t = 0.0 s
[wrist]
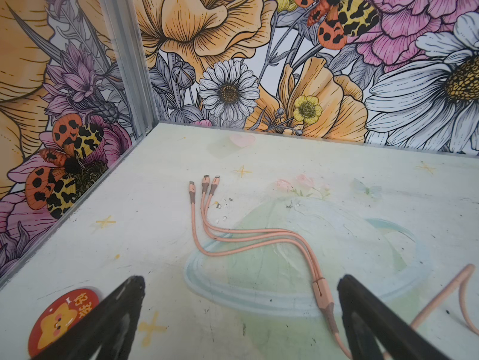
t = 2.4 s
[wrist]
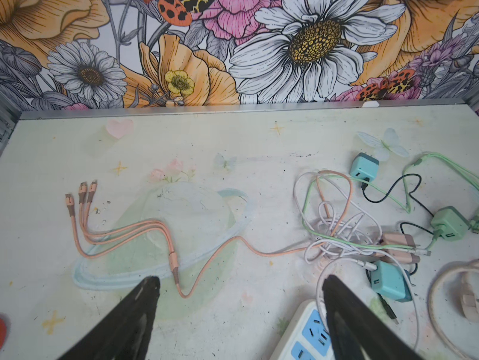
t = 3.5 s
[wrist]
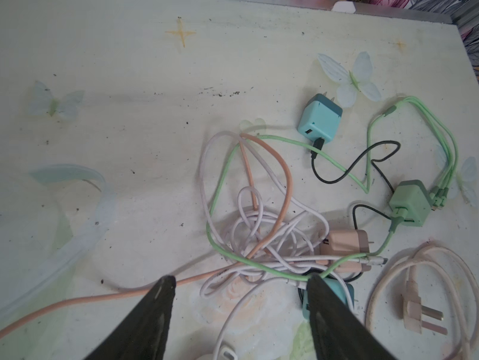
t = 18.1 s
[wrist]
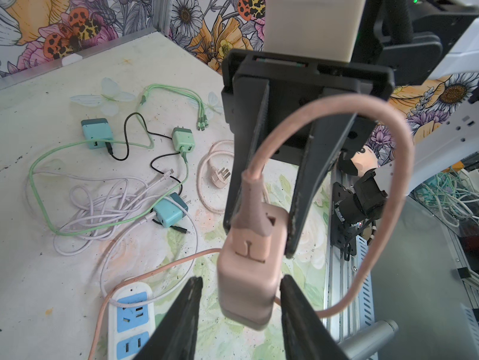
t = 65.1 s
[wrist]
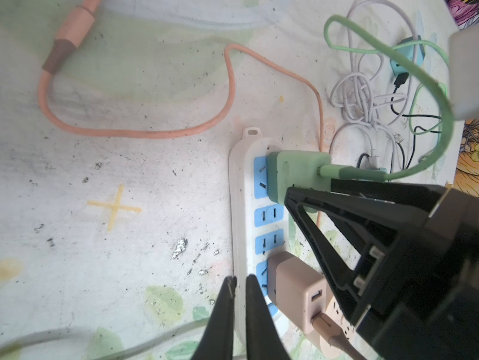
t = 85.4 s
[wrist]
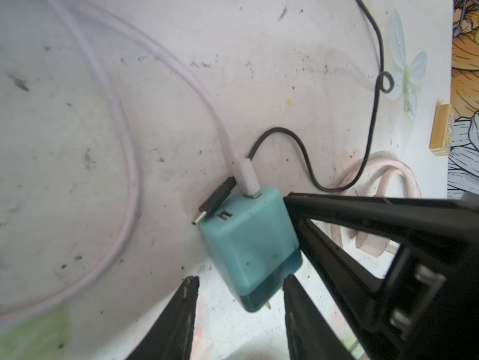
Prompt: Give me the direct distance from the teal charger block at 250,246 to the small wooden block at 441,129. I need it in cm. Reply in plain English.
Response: The distance from the teal charger block at 250,246 to the small wooden block at 441,129 is 33.4 centimetres.

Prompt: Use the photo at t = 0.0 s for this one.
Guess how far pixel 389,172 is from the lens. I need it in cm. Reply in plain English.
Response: The range from the camera to pixel 389,172 is 34.1 centimetres.

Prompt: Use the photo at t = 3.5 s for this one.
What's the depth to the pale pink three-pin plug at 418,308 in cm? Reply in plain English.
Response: The range from the camera to the pale pink three-pin plug at 418,308 is 23.2 centimetres.

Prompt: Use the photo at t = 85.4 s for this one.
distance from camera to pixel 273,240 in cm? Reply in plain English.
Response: The camera's distance to pixel 273,240 comes out to 9.8 centimetres.

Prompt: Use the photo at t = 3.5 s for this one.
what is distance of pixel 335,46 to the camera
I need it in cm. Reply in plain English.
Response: The distance between the lens and pixel 335,46 is 30.2 centimetres.

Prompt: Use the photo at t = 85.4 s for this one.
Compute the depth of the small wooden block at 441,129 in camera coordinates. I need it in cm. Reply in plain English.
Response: The distance from the camera to the small wooden block at 441,129 is 26.8 centimetres.

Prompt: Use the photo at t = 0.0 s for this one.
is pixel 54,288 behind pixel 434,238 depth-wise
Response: nope

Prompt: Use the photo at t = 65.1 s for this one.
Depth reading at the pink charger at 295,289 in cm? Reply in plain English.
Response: The camera sees the pink charger at 295,289 at a depth of 16.4 centimetres.

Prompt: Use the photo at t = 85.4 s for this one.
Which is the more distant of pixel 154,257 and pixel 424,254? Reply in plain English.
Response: As for pixel 154,257 and pixel 424,254, the farther away is pixel 154,257.

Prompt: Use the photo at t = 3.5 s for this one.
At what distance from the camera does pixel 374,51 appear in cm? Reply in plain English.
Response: The distance between the lens and pixel 374,51 is 32.6 centimetres.

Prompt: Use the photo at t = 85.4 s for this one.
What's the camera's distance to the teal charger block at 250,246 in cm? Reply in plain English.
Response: From the lens, the teal charger block at 250,246 is about 9.3 centimetres away.

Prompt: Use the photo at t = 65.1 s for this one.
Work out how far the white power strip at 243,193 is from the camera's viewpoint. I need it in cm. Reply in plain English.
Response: The camera is separated from the white power strip at 243,193 by 17.2 centimetres.

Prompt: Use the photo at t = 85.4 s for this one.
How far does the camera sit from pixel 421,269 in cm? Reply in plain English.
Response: Along the camera's viewing axis, pixel 421,269 is 7.4 centimetres out.

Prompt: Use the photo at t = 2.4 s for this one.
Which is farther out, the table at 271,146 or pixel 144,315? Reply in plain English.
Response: Measured from the camera, the farther of the table at 271,146 and pixel 144,315 is the table at 271,146.

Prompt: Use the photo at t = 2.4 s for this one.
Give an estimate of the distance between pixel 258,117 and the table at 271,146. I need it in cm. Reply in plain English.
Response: Measured in 3D, the distance from pixel 258,117 to the table at 271,146 is 8.1 centimetres.

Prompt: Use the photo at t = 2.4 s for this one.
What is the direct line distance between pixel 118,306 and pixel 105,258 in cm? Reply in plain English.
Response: The Euclidean distance from pixel 118,306 to pixel 105,258 measures 28.0 centimetres.

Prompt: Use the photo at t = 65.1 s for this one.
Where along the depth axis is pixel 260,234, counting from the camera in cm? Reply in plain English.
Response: The camera sees pixel 260,234 at a depth of 18.3 centimetres.

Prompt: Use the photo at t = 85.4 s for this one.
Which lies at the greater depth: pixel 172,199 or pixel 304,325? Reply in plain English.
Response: Seen from the camera, of pixel 172,199 and pixel 304,325 the further one is pixel 172,199.

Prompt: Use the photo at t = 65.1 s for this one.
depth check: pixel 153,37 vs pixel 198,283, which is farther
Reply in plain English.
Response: Between pixel 153,37 and pixel 198,283, the more distant from the lens is pixel 198,283.

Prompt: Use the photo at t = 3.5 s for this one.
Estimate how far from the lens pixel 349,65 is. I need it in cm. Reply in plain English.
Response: In camera coordinates, pixel 349,65 has a depth of 30.3 centimetres.

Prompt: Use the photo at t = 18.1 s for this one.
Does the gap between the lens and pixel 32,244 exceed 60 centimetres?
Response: nope

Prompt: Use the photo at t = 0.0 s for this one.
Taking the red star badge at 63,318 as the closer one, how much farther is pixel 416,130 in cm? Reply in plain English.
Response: The extra depth of pixel 416,130 over the red star badge at 63,318 is 23.7 centimetres.

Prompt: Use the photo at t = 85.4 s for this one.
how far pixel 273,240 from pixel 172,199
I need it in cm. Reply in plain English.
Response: Measured in 3D, the distance from pixel 273,240 to pixel 172,199 is 5.2 centimetres.

